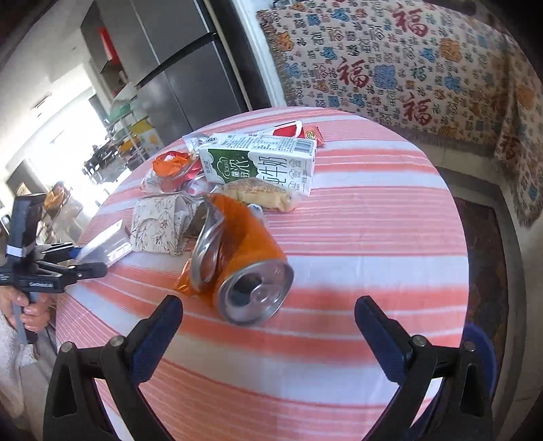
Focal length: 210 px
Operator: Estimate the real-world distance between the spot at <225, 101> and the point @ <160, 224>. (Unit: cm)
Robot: 84.6
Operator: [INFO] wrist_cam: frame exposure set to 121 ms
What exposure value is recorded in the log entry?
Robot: 121 ms
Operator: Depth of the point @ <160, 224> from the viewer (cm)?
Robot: 18.9
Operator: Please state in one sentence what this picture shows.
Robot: The picture shows a pile of packaged items on a cloth-covered table, with the black fingers of a gripper in the foreground.
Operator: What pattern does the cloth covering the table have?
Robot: The cloth has a pattern of broad stripes.
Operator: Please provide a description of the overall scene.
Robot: A table in an indoor room holds a heap of packets and a carton, including a shiny orange package at the front. Two black gripper fingers extend from the bottom of the view, and a person at the left edge holds a black device. Behind the table are a tall dark grey appliance, a cluttered area and a floral fabric.
